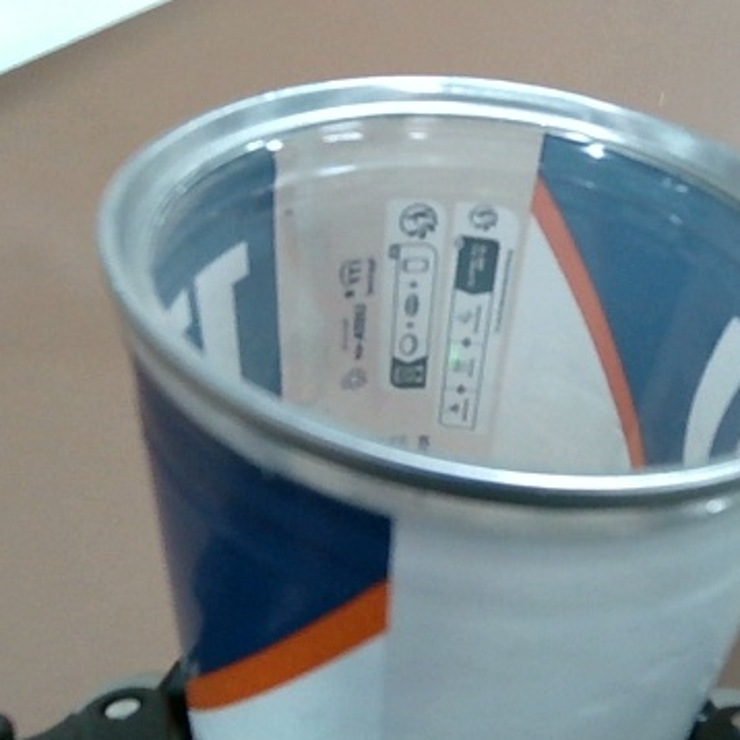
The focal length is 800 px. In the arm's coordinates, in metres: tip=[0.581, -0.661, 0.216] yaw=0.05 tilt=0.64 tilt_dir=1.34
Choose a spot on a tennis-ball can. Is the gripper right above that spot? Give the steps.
Tennis-ball can: at (484, 476)
Going straight down, the gripper lands at: (439, 661)
Error right in the image ≈ -0.011 m, after correcting for the viewing angle (in raw pixels, the point is right of the landing spot)
Error up in the image ≈ -0.001 m
Image right, in the arm's axes = (cos(yaw), sin(yaw)) = (cos(0.05), sin(0.05)) = (0.999, 0.050)
Image up, in the arm's axes = (-sin(yaw), cos(yaw)) = (-0.050, 0.999)
Move = error right × image right + error up × image up = -0.011 × (0.999, 0.050) + (-0.001) × (-0.050, 0.999) = (-0.011, -0.002) m
New position = tip + move = (0.581, -0.661) + (-0.011, -0.002) = (0.570, -0.663) m
Length of the move = √((-0.011)² + (-0.002)²) = 0.011 m
Lined up (within 0.02 m)? 0.011 < 0.02, so yes
